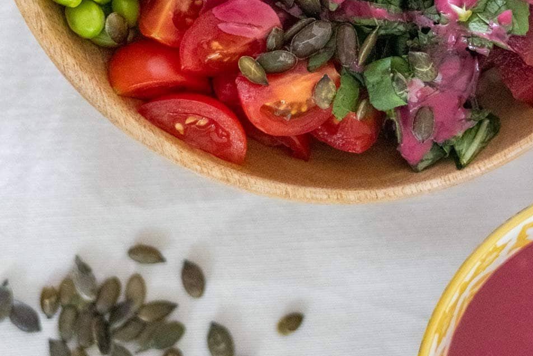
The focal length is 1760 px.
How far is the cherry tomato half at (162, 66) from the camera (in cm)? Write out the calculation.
Opposite edges: (111, 85), (206, 78)
Actual size ≈ 3.1 cm
Apparent size = √((206 - 111)² + (85 - 78)²) = 95 px
Depth = focal length × actual size / apparent size = 1760 × 3.1 / 95 = 57.4 cm
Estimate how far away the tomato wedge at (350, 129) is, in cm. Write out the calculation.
Opposite edges: (311, 132), (381, 124)
Actual size ≈ 2.4 cm
Apparent size = √((381 - 311)² + (132 - 124)²) = 70 px
Depth = focal length × actual size / apparent size = 1760 × 2.4 / 70 = 60.3 cm
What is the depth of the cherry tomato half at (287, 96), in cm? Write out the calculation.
Opposite edges: (235, 81), (338, 81)
Actual size ≈ 3.4 cm
Apparent size = 338 - 235 = 103 px
Depth = focal length × actual size / apparent size = 1760 × 3.4 / 103 = 58.1 cm
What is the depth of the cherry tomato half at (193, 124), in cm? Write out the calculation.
Opposite edges: (142, 104), (242, 162)
Actual size ≈ 3.8 cm
Apparent size = √((242 - 142)² + (162 - 104)²) = 116 px
Depth = focal length × actual size / apparent size = 1760 × 3.8 / 116 = 57.7 cm
